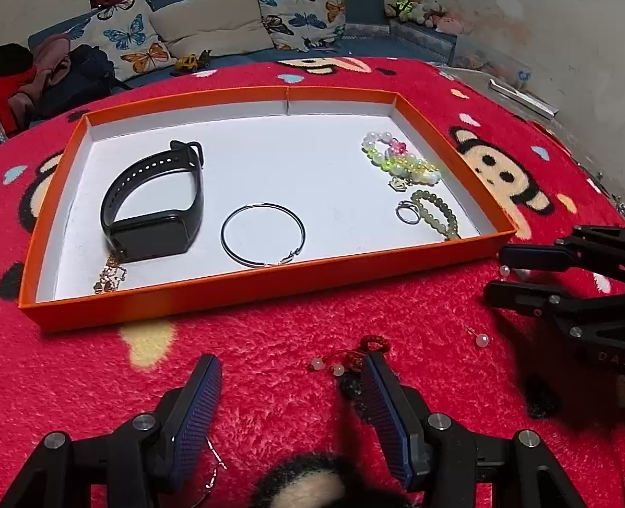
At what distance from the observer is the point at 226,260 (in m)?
0.18

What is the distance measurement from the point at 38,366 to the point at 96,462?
11.0 cm

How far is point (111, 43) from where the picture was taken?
103.5cm

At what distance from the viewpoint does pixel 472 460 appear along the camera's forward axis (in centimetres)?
5.8

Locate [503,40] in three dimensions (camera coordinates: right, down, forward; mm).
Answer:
(1189, -1329, 1388)

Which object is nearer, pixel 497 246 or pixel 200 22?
pixel 497 246

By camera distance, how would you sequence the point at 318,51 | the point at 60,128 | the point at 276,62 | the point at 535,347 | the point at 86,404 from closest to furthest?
the point at 86,404 → the point at 535,347 → the point at 60,128 → the point at 276,62 → the point at 318,51

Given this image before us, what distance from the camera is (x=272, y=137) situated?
0.26m

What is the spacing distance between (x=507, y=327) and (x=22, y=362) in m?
0.29

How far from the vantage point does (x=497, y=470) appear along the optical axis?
0.198ft

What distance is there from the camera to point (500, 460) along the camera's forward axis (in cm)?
6.1

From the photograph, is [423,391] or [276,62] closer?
[423,391]

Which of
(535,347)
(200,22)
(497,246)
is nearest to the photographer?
(535,347)

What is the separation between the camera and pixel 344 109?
0.958 ft

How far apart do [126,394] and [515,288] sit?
0.22 meters

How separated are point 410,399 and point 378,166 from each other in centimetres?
20.3

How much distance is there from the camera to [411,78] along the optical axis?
1.383ft

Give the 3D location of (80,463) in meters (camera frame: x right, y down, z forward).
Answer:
(-0.060, 0.054, 0.053)

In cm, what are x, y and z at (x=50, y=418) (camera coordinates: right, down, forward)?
(-12.9, 8.0, 10.3)

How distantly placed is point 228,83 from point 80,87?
1.05 metres

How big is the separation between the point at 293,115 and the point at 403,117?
11.0 centimetres

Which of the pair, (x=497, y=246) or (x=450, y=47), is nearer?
(x=497, y=246)

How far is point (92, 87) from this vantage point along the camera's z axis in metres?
0.89
